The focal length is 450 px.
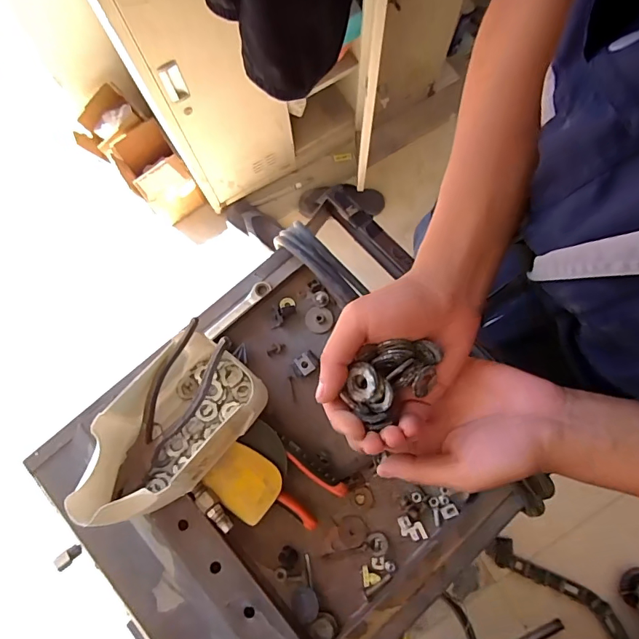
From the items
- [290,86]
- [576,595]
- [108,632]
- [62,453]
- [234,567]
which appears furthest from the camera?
[108,632]

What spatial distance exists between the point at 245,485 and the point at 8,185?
1473 millimetres

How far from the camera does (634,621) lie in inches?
46.94

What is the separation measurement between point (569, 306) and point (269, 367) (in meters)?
0.314

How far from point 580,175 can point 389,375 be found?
15.8cm

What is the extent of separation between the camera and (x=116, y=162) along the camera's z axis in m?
1.362

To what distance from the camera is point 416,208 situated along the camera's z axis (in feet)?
5.203

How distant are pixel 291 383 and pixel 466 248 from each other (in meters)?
0.254

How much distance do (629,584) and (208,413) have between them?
4.459ft

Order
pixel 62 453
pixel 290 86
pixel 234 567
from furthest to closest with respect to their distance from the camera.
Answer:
pixel 290 86, pixel 62 453, pixel 234 567

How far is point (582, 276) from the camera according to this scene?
0.236 m

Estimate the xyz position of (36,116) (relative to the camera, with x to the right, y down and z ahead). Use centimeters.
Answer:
(-86.6, -62.2, 136.8)

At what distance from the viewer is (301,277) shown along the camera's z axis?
508mm

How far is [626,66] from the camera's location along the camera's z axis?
0.187 meters

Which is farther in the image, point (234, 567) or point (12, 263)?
point (12, 263)

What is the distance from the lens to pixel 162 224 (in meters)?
1.524

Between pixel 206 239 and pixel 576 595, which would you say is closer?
pixel 576 595

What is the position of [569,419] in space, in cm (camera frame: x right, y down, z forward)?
(15.8, 6.3, 28.3)

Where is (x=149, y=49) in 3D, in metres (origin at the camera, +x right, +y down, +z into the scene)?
(-0.333, -0.528, 0.876)

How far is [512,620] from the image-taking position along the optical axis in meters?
1.213

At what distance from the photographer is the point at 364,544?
446mm

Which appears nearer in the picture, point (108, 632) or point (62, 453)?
point (62, 453)

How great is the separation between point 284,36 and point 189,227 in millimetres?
942
